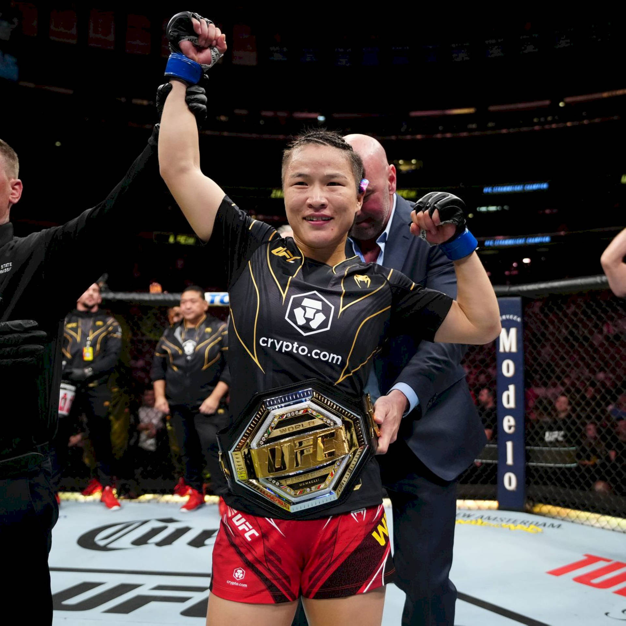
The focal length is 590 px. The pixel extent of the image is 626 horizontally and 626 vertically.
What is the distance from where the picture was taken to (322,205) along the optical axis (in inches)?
48.3

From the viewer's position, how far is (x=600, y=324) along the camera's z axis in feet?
25.9

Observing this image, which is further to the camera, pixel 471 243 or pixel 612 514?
pixel 612 514

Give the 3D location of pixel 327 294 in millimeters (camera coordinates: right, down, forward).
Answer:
(31, -39, 1224)

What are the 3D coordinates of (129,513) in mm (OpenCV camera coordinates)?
(-1320, 1440, 4215)

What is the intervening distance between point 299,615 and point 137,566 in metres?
1.74

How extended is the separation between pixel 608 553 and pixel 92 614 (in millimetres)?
2703

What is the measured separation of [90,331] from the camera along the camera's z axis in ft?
14.7

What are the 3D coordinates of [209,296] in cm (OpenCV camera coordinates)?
(-86, -14, 486)

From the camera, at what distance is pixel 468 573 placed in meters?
2.96

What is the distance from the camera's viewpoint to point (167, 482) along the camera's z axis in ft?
15.9

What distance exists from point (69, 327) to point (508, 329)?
10.8 feet

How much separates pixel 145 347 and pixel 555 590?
4436 millimetres

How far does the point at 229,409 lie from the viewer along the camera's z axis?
123 cm

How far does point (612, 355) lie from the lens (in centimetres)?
767

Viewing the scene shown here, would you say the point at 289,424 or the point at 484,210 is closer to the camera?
the point at 289,424

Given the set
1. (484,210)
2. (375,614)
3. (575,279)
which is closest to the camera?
(375,614)

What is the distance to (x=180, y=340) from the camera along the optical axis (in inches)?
178

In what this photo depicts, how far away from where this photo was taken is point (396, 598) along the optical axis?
8.67 ft

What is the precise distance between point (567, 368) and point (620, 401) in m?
1.88

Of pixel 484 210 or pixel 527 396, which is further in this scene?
pixel 484 210

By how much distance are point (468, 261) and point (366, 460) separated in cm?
48

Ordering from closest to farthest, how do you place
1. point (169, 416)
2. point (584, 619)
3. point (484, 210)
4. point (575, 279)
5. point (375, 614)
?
point (375, 614), point (584, 619), point (575, 279), point (169, 416), point (484, 210)
